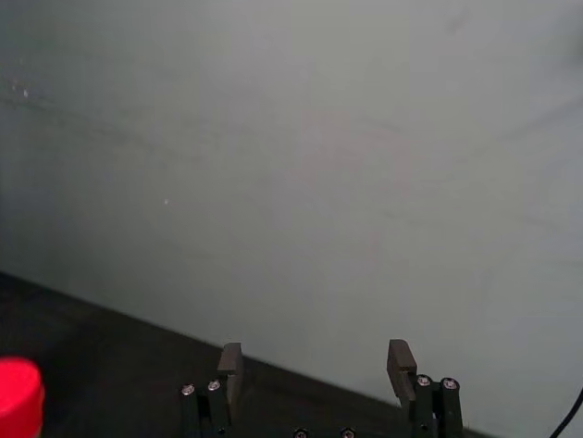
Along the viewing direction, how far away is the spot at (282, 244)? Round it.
70 centimetres.
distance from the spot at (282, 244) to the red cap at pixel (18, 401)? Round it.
58 centimetres.
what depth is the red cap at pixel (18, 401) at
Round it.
13 centimetres.
